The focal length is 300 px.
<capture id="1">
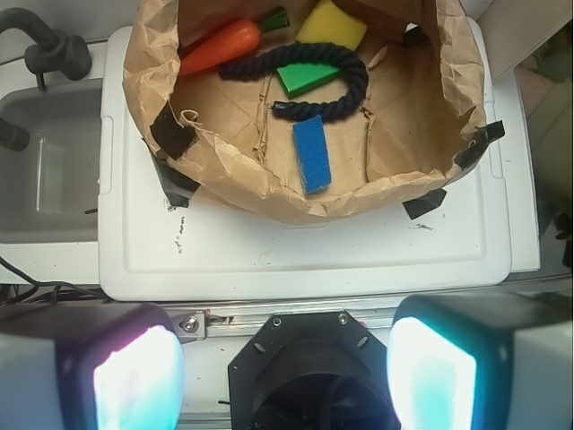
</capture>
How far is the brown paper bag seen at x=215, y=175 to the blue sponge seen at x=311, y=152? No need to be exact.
13 cm.

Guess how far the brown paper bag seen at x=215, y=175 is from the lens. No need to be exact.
18 cm.

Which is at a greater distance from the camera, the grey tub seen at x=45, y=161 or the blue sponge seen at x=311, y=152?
The grey tub.

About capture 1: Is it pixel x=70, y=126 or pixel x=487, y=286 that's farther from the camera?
Pixel x=70, y=126.

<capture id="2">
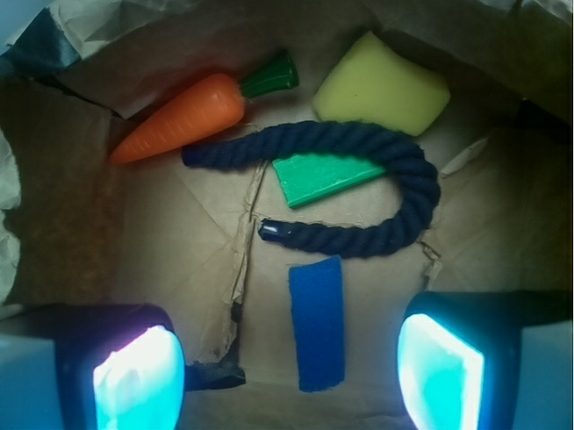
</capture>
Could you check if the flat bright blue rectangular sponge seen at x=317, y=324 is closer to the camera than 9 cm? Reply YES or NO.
NO.

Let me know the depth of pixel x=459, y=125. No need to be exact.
16 cm.

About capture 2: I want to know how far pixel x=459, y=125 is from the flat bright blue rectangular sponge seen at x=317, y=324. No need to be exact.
13 cm.

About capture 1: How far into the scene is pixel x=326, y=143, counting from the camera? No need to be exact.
28 cm.

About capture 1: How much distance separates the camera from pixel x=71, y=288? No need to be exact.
31 cm.

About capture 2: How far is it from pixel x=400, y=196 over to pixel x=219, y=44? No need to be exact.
13 cm.

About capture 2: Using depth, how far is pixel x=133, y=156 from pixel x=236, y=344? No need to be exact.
13 cm.

